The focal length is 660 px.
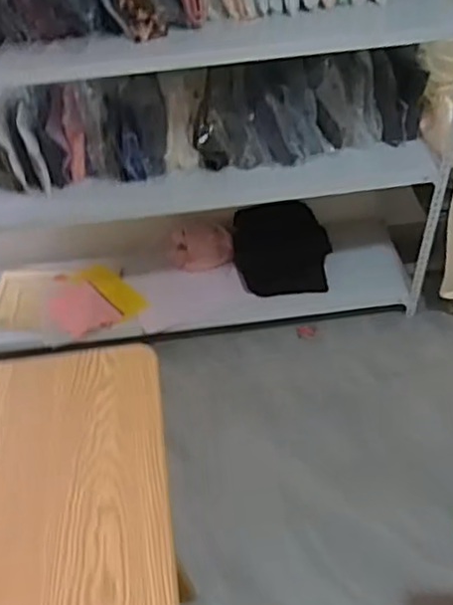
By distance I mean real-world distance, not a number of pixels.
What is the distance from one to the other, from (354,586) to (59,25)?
5.163 feet

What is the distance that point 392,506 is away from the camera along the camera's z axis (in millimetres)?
1745

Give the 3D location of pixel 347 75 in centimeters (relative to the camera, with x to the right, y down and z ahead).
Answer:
(33.8, -63.2, 186.9)

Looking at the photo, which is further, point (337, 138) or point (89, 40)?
point (337, 138)

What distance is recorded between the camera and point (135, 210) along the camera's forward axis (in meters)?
2.002

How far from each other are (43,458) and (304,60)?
4.307 feet

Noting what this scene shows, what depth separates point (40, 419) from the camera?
1.053 meters

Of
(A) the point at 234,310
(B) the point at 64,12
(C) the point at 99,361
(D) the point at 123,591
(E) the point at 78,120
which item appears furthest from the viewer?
(A) the point at 234,310

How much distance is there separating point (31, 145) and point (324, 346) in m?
1.133

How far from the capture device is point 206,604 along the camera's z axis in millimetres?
1586

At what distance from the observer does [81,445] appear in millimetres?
1011

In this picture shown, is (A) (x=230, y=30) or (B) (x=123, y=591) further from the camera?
(A) (x=230, y=30)

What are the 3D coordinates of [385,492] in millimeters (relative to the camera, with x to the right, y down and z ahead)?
(434, 517, 1762)

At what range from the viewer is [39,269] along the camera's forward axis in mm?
2335

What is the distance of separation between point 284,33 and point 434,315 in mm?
1044

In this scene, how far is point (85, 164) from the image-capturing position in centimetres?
192.2

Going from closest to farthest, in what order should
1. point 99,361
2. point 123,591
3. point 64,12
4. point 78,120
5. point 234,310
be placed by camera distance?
point 123,591
point 99,361
point 64,12
point 78,120
point 234,310

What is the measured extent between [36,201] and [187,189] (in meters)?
0.456

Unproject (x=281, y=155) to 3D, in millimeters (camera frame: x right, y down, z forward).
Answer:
(161, -424, 1939)

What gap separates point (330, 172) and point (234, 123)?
0.361 metres

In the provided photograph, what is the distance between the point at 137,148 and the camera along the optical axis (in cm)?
185.5

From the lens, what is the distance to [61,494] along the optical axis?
947mm

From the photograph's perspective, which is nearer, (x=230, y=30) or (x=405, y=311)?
(x=230, y=30)
